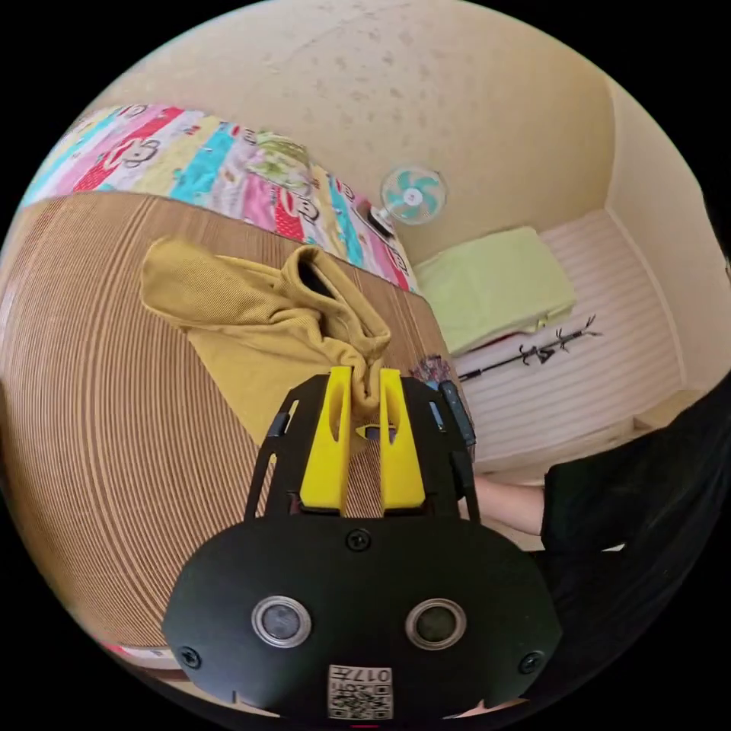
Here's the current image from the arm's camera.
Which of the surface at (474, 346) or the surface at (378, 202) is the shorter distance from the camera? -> the surface at (378, 202)
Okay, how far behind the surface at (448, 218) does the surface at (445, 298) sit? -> 56 cm
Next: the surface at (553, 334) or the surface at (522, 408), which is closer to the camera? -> the surface at (553, 334)
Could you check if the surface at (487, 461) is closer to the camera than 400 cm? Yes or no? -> yes
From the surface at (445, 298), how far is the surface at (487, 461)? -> 223 cm
